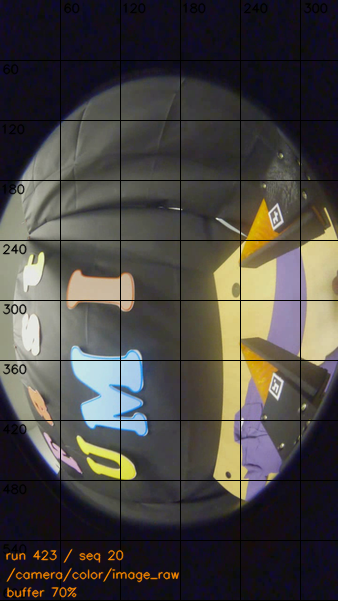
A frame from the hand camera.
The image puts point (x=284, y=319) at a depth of 27.7 cm.
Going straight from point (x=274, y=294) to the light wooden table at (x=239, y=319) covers 18.6 cm.
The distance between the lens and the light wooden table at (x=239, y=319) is 47.8 cm.
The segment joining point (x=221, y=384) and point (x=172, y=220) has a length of 77.0 cm.
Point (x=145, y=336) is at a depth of 51.7 cm.
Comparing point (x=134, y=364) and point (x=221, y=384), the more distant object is point (x=221, y=384).
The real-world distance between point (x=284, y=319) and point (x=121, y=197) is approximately 78.2 cm.
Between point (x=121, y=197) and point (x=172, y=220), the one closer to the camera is point (x=121, y=197).
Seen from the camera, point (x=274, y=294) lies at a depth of 31.7 cm.
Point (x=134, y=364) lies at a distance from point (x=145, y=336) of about 10.9 cm.
